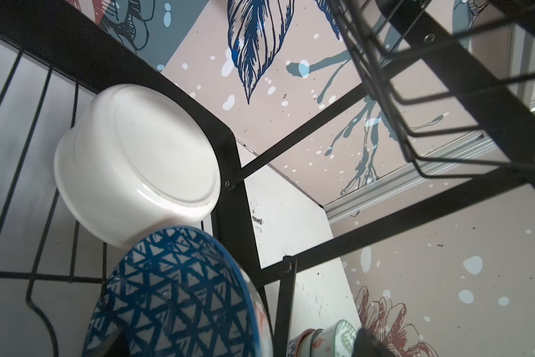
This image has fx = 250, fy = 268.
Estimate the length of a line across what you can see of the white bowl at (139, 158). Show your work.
Physical span ≈ 10.8 cm
Opposite edges: (85, 227), (190, 115)
Span in the image = √((190 - 85)² + (227 - 115)²) = 154 px
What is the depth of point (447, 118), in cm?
52.0
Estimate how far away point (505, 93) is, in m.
0.13
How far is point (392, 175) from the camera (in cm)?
64.1
